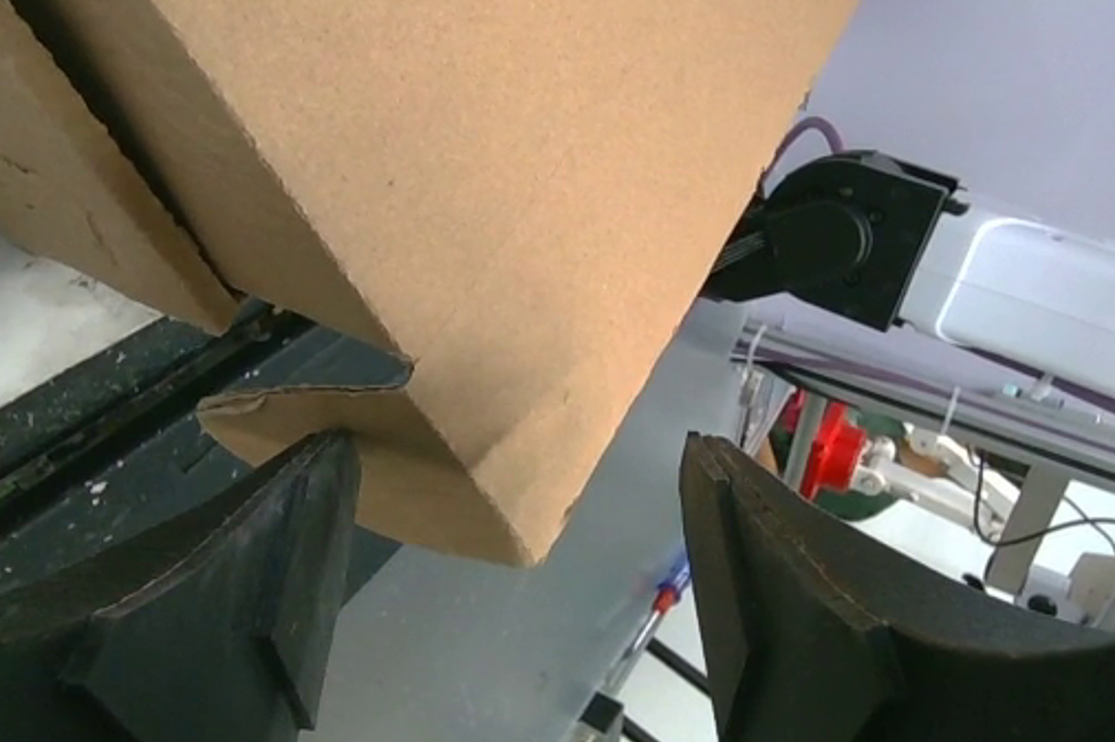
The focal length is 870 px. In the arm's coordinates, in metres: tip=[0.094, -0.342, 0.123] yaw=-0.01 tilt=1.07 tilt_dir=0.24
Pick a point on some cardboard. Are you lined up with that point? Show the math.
Cardboard: at (67, 210)
Where the gripper would land if lowered vertically: (503, 447)
Error right in the picture ~ -0.026 m
Error up in the picture ~ 0.044 m
Picture right, in the arm's axes = (cos(yaw), sin(yaw)) = (cos(-0.01), sin(-0.01)) = (1.000, -0.010)
Picture up, in the arm's axes = (-sin(yaw), cos(yaw)) = (0.010, 1.000)
Move = error right * picture right + error up * picture up = -0.026 * (1.000, -0.010) + 0.044 * (0.010, 1.000) = (-0.026, 0.044) m
Target = tip + move = (0.094, -0.342) + (-0.026, 0.044) = (0.068, -0.298) m
Distance to move = sqrt((-0.026)**2 + 0.044**2) = 0.051 m
Lined up (within 0.02 m)? 0.051 >= 0.02, so no
